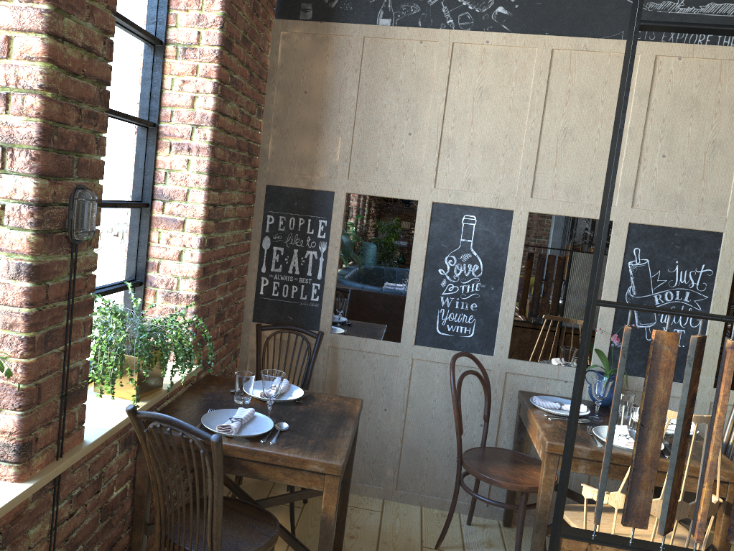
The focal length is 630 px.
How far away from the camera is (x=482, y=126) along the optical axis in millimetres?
3293

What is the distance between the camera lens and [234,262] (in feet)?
10.4

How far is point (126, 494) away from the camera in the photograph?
7.17 ft

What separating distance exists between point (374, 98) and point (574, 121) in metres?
1.01

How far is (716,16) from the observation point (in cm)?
317

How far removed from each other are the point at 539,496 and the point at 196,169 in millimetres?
1972

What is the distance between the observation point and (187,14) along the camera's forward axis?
256 centimetres

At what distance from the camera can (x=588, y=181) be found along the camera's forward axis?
10.8ft

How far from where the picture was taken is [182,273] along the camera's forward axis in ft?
8.79

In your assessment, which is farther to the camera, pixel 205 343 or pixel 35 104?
pixel 205 343

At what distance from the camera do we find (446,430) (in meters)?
3.47

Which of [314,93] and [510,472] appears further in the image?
[314,93]

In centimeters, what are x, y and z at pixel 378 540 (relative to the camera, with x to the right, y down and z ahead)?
(6, 128, 310)

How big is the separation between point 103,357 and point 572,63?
2.60 metres

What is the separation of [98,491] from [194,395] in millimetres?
685

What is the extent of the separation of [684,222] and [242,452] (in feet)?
7.93

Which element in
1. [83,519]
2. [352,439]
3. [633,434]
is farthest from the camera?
[633,434]

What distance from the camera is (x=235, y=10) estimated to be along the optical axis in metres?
2.69

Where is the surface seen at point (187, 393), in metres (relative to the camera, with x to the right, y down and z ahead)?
(-0.76, 0.50, 2.64)

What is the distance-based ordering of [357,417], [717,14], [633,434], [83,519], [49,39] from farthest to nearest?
[717,14]
[633,434]
[357,417]
[83,519]
[49,39]

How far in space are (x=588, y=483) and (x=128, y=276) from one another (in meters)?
2.55

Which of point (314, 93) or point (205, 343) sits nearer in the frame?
point (205, 343)

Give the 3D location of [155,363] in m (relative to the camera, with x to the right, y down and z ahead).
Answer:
(-0.78, 0.33, 2.29)
